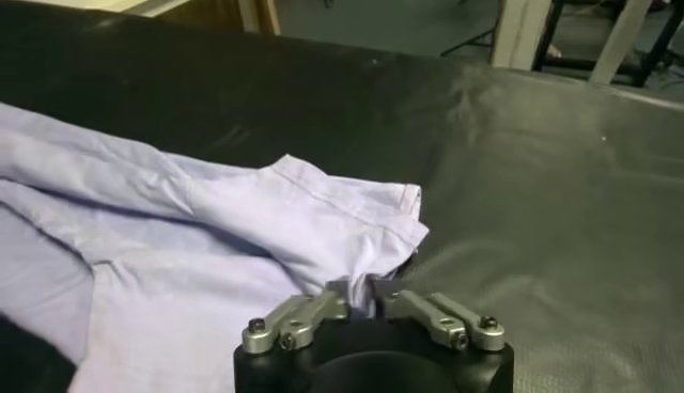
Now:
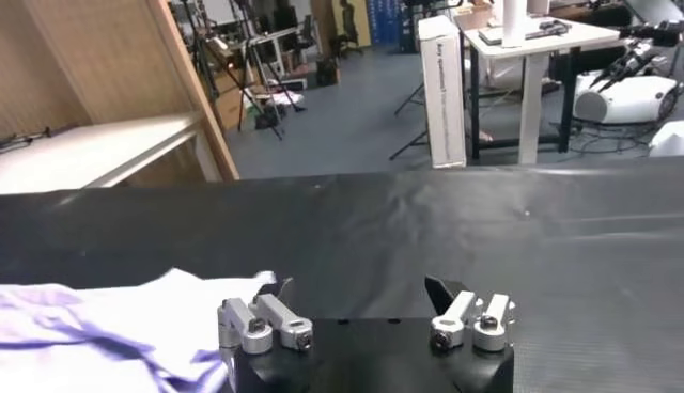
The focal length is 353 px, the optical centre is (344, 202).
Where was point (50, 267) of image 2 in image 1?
[92, 91]
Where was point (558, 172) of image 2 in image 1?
[651, 101]
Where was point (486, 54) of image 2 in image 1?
out of view
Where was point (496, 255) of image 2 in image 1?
[557, 175]
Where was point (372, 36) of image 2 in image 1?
out of view
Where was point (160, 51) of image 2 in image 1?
out of view
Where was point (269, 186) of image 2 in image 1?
[321, 51]
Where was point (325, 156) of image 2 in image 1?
[371, 37]
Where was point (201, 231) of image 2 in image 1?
[245, 85]
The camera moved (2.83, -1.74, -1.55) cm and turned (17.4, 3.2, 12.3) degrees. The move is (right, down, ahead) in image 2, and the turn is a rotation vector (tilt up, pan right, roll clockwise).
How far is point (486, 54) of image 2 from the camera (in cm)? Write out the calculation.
In image 1: out of view, so can't triangulate
Estimated depth ≈ 107.5 cm
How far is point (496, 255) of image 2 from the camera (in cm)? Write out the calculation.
In image 1: (557, 175)
Lens distortion: small
Corrected for the turn = (557, 175) rotated by (-17.4, -3.2, -12.3) degrees = (533, 240)
Parallax in x = 533 − 496 = 37 px
Pixels from centre = 533 − 344 = 189 px
Depth = (focal length × move right − pixels from centre × move ahead) / parallax = (353 × 2.83 − 189 × (-1.55)) / 37 = (998.99 − (-292.95)) / 37 = 1291.94 / 37 = 34.9 cm
